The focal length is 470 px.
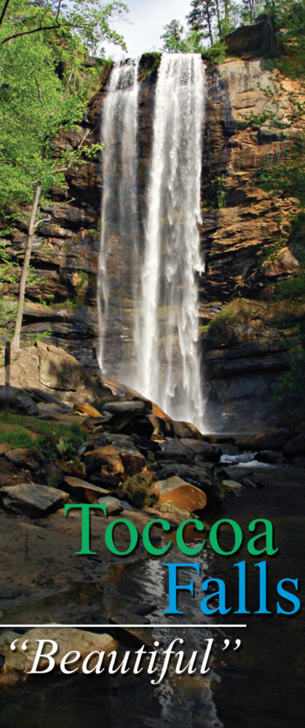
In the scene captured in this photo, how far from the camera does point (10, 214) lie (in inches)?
1214

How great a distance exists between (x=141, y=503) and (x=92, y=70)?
119ft

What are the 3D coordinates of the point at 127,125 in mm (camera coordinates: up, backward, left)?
(17170, -33901, 1780)

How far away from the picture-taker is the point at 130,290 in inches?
1290

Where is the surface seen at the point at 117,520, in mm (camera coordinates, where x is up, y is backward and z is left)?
(-2171, -6604, 484)

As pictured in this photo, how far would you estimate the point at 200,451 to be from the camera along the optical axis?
1341 centimetres

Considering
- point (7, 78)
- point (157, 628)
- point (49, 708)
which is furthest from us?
point (7, 78)

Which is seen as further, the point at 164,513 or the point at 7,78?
the point at 7,78

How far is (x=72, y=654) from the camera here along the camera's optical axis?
3.19 metres

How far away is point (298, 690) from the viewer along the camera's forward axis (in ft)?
10.0

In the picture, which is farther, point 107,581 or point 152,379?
point 152,379

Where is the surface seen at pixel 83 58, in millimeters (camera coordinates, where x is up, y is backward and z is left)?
(22098, -34043, 4954)

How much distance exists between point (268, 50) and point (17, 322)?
30.1m

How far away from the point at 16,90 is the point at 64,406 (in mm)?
14939

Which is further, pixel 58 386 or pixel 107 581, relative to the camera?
pixel 58 386

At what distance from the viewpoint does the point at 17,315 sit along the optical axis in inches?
700

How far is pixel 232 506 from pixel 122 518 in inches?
108

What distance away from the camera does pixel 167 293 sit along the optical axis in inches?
1291

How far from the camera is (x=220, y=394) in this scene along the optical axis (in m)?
29.6

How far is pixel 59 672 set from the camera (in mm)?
3075

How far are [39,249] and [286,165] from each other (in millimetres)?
18596

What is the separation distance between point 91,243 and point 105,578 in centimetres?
3037

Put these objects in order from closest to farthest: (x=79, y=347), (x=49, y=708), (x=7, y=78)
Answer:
(x=49, y=708) < (x=7, y=78) < (x=79, y=347)
